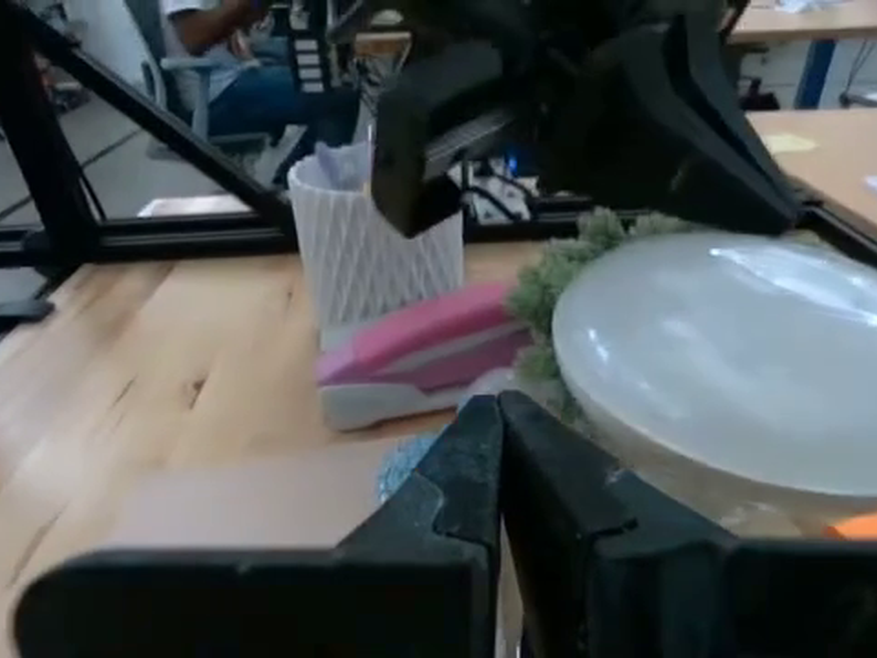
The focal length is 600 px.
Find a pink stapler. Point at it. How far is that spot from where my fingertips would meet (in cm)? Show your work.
Where the fingertips would meet: pixel (500, 423), depth ≈ 10.9 cm
Pink stapler: pixel (415, 348), depth ≈ 34.0 cm
Forward = object depth - fingertip depth = 34.0 - 10.9 = 23.1 cm
Right of the fingertips ≈ -2.6 cm
Down from the fingertips ≈ -0.4 cm
Straight-line distance = √(forward² + right² + down²) = √(23.1² + (-2.6)² + (-0.4)²) = 23.2 cm
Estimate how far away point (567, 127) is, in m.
0.19
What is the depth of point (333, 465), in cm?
33.5
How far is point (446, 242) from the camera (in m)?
0.40
